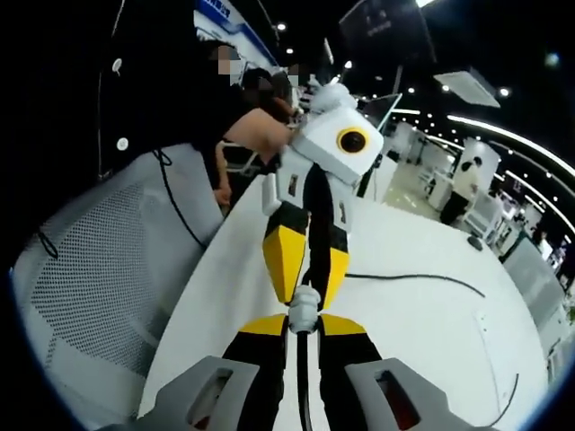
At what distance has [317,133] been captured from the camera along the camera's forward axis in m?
0.15

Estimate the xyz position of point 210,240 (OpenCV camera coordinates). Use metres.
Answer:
(-0.155, 0.031, 0.329)

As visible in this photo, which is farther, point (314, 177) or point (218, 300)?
point (218, 300)

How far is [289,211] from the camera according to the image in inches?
5.36

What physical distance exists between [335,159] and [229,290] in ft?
0.69

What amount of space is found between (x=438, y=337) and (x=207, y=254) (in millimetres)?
421

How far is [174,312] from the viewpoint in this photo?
0.605 feet

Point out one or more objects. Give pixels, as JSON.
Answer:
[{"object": "black cable", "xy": [300, 368]}]

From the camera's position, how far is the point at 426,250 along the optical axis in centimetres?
43.6

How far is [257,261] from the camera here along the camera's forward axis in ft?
0.97

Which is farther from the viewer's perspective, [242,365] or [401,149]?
[401,149]

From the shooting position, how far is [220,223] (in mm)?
365

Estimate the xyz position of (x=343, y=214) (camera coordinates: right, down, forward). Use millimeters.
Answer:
(46, -9, 175)

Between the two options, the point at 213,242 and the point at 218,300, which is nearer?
the point at 218,300

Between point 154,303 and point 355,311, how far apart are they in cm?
28.1

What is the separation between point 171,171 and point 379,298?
0.39 meters

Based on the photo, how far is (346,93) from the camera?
15.3cm

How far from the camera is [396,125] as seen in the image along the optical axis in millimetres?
4457
